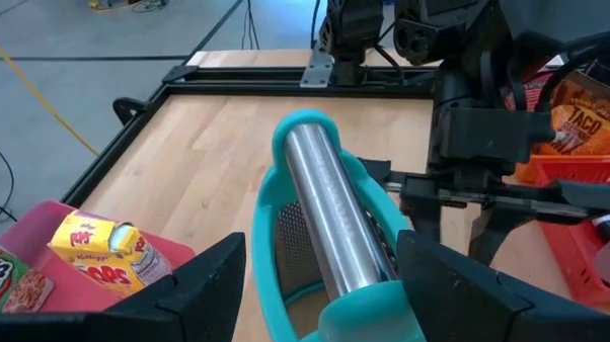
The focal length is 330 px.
For someone being photographed and looking back at this camera, is the pink tray at 79,294 on their right or left?
right
Would a small pan to the left move the pink tray at 79,294 closer to the edge of the picture?
no
